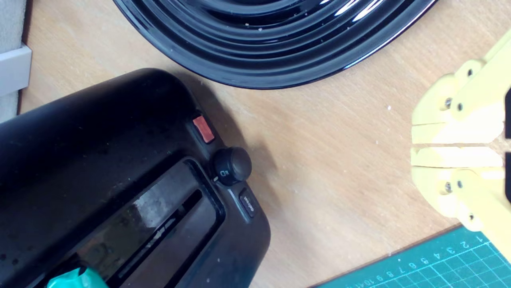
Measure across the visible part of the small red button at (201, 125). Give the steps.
Physical size ~ 2.7 cm
Opposite edges: (196, 117), (211, 141)
Apparent size = sqrt((211 - 196)**2 + (141 - 117)**2) = 28 px
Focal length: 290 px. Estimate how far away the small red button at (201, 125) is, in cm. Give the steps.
Depth = focal length * physical size / apparent size = 290 * 2.7 / 28 = 28.0 cm
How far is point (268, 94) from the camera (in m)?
0.30
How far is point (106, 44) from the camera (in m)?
0.37
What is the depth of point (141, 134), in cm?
23.9
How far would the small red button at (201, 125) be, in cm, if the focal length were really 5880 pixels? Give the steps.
Depth = focal length * physical size / apparent size = 5880 * 2.7 / 28 = 567.0 cm
